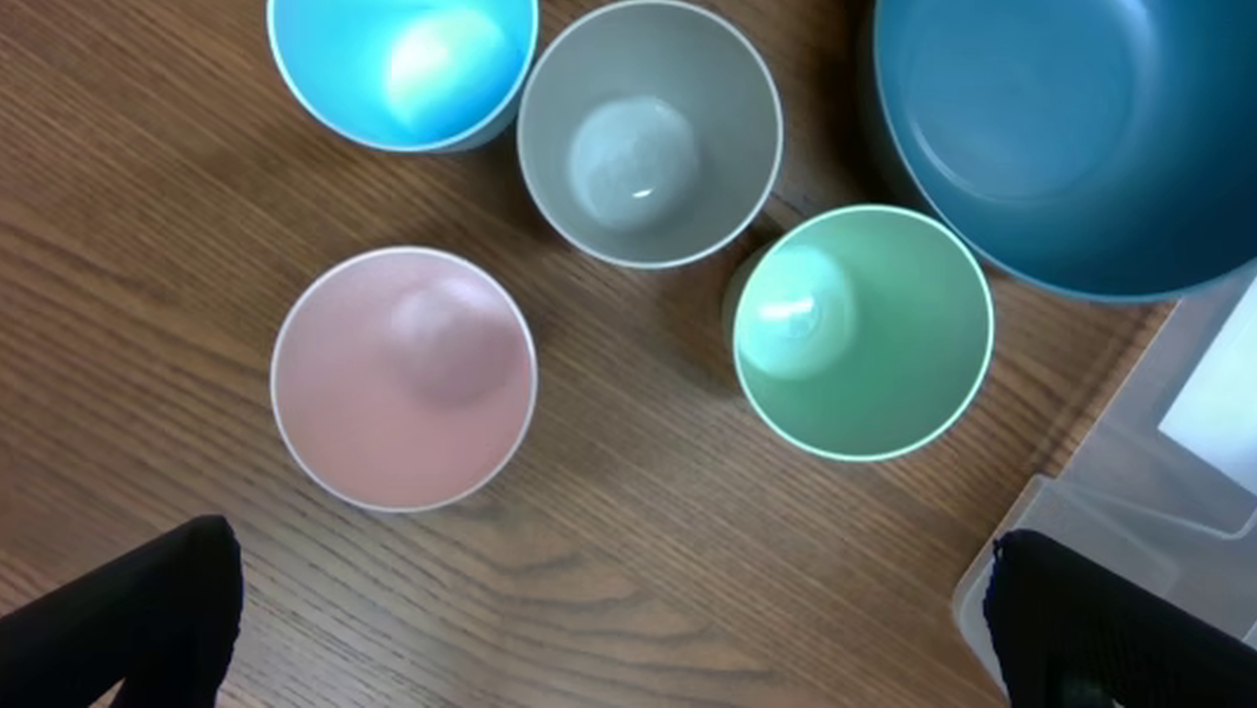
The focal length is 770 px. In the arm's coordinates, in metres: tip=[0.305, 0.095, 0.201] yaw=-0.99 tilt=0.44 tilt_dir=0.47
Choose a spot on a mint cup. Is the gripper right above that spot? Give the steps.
Mint cup: at (866, 331)
Going straight down, the gripper lands at: (592, 359)
Gap right in the image: about 0.107 m
Gap up in the image: about 0.012 m
Image right, in the arm's axes = (cos(yaw), sin(yaw)) = (cos(-0.99), sin(-0.99)) = (0.549, -0.836)
Image up, in the arm's axes = (-sin(yaw), cos(yaw)) = (0.836, 0.549)
Move = gap right * image right + gap up * image up = 0.107 * (0.549, -0.836) + 0.012 * (0.836, 0.549) = (0.069, -0.083) m
New position = tip + move = (0.305, 0.095) + (0.069, -0.083) = (0.374, 0.012) m
Length of the move = sqrt(0.069^2 + (-0.083)^2) = 0.108 m
Lined up (within 0.02 m)? 0.108 >= 0.02, so no
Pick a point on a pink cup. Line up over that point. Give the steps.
Pink cup: at (402, 378)
Going straight down, the gripper lands at: (592, 359)
Gap right in the image: about -0.073 m
Gap up in the image: about -0.007 m
Image right, in the arm's axes = (cos(yaw), sin(yaw)) = (cos(-0.99), sin(-0.99)) = (0.549, -0.836)
Image up, in the arm's axes = (-sin(yaw), cos(yaw)) = (0.836, 0.549)
Move = gap right * image right + gap up * image up = -0.073 * (0.549, -0.836) + (-0.007) * (0.836, 0.549) = (-0.046, 0.057) m
New position = tip + move = (0.305, 0.095) + (-0.046, 0.057) = (0.259, 0.152) m
Length of the move = sqrt((-0.046)^2 + 0.057^2) = 0.073 m
Lined up before the move (within 0.02 m)? 0.073 >= 0.02, so no
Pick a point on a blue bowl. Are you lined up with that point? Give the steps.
Blue bowl: at (1128, 60)
Going straight down, the gripper lands at: (592, 359)
Gap right in the image: about 0.216 m
Gap up in the image: about 0.123 m
Image right, in the arm's axes = (cos(yaw), sin(yaw)) = (cos(-0.99), sin(-0.99)) = (0.549, -0.836)
Image up, in the arm's axes = (-sin(yaw), cos(yaw)) = (0.836, 0.549)
Move = gap right * image right + gap up * image up = 0.216 * (0.549, -0.836) + 0.123 * (0.836, 0.549) = (0.221, -0.113) m
New position = tip + move = (0.305, 0.095) + (0.221, -0.113) = (0.526, -0.018) m
Length of the move = sqrt(0.221^2 + (-0.113)^2) = 0.248 m
Lined up (within 0.02 m)? 0.248 >= 0.02, so no
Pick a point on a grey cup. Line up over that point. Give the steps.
Grey cup: at (649, 128)
Going straight down, the gripper lands at: (592, 359)
Gap right in the image: about 0.022 m
Gap up in the image: about 0.091 m
Image right, in the arm's axes = (cos(yaw), sin(yaw)) = (cos(-0.99), sin(-0.99)) = (0.549, -0.836)
Image up, in the arm's axes = (-sin(yaw), cos(yaw)) = (0.836, 0.549)
Move = gap right * image right + gap up * image up = 0.022 * (0.549, -0.836) + 0.091 * (0.836, 0.549) = (0.088, 0.032) m
New position = tip + move = (0.305, 0.095) + (0.088, 0.032) = (0.393, 0.127) m
Length of the move = sqrt(0.088^2 + 0.032^2) = 0.094 m
Lined up before the move (within 0.02 m)? 0.094 >= 0.02, so no
